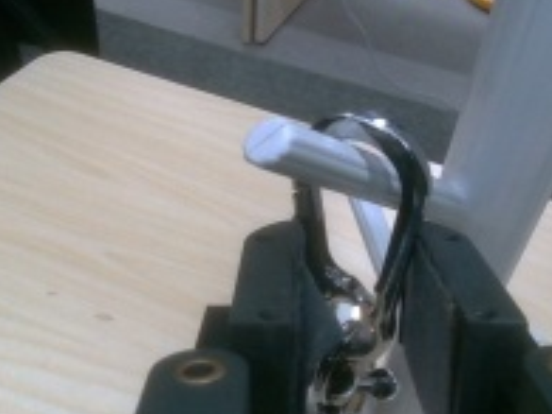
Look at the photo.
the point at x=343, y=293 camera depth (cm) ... 10.1
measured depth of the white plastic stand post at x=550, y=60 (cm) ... 9.2
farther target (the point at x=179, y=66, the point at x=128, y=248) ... point at x=179, y=66
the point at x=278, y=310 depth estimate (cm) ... 7.8
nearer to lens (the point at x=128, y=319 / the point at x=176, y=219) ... point at x=128, y=319
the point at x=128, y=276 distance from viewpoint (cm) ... 33.8
